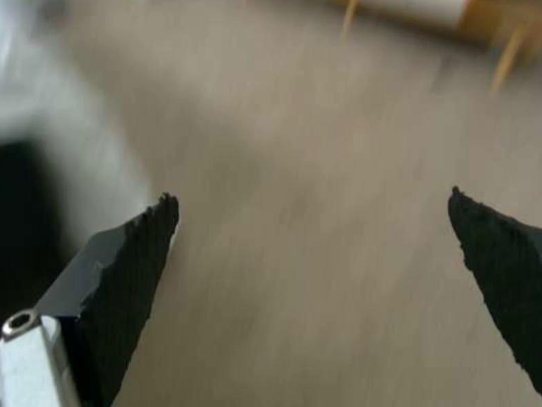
The spot at (x=532, y=136) sits 81.0 cm from the camera.
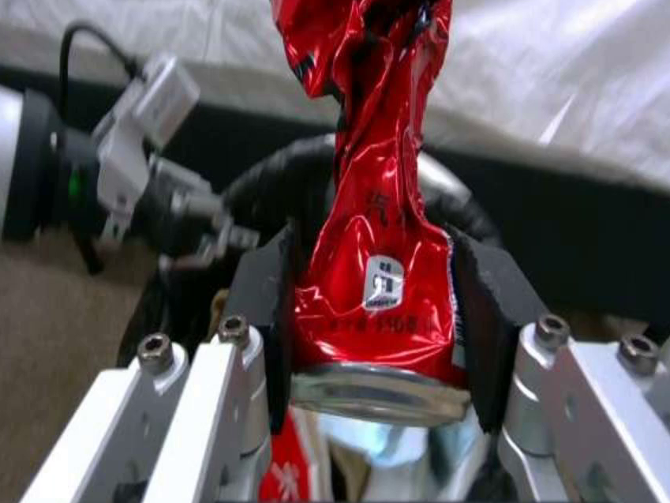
The spot at (x=438, y=245) sits 11.9 cm from the camera.
